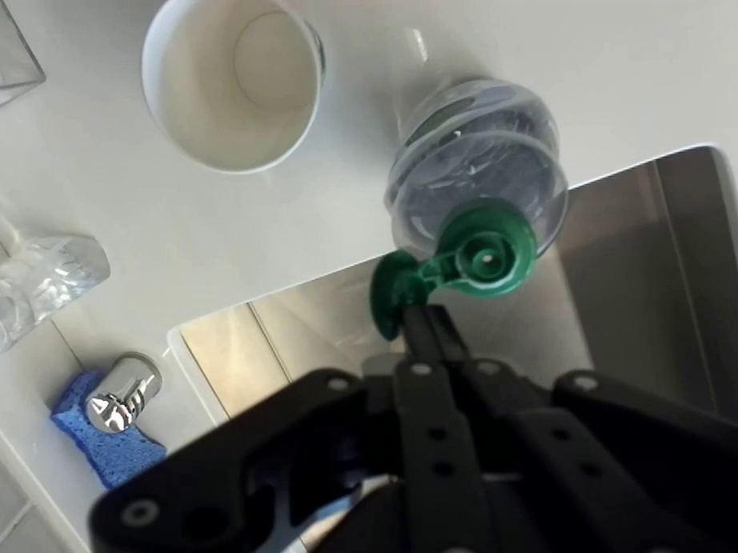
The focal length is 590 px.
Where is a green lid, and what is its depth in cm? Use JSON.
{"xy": [479, 262], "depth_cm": 17.7}
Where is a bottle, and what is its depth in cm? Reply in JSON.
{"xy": [56, 269], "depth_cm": 44.0}
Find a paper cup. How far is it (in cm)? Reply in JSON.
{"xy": [234, 57], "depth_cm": 37.8}
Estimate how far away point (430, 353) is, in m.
0.137
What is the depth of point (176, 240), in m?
0.449
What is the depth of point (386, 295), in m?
0.167
